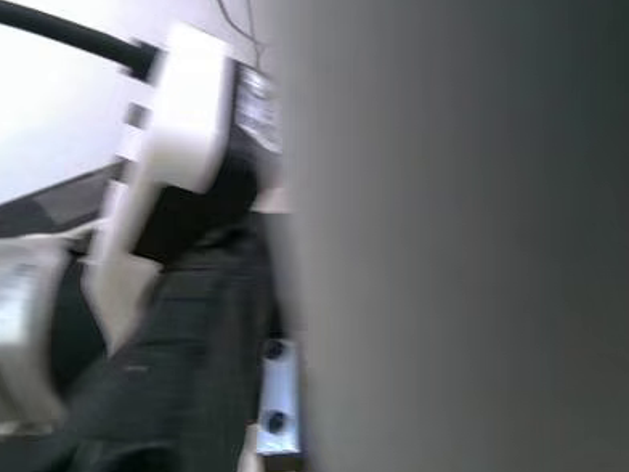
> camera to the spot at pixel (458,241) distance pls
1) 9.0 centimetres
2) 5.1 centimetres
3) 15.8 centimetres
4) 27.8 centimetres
2
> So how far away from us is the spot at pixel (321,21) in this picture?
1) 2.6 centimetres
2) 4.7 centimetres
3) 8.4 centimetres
2
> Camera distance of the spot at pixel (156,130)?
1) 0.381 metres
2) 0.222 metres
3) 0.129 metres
3
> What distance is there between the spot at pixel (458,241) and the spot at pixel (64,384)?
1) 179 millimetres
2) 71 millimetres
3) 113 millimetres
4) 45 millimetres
1
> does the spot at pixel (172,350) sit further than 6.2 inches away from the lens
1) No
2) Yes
1
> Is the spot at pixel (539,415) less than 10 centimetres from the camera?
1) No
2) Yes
2
